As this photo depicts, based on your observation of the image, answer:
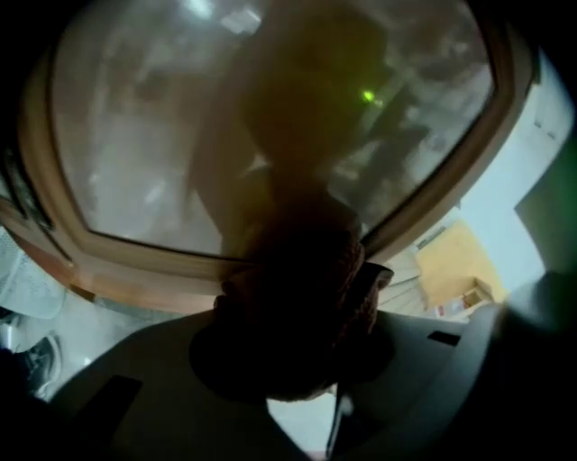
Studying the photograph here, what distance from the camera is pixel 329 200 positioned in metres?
0.086

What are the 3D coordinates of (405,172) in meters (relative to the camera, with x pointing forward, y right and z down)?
(0.052, 0.058, -0.030)

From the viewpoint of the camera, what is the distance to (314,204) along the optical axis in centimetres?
8.8

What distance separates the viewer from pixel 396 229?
0.078m

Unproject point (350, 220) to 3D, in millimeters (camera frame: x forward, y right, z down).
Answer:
(100, 48, -9)

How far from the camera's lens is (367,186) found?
58 millimetres

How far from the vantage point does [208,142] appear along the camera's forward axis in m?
0.059

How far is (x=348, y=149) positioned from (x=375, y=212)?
0.181 ft

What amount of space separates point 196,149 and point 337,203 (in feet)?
0.303

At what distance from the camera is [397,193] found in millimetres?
62

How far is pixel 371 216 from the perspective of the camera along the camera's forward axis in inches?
3.71

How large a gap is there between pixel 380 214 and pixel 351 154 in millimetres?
48

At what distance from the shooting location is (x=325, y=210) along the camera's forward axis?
3.67 inches

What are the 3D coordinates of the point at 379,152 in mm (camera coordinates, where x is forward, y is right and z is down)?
(45, 37, -33)

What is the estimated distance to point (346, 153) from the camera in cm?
4.5
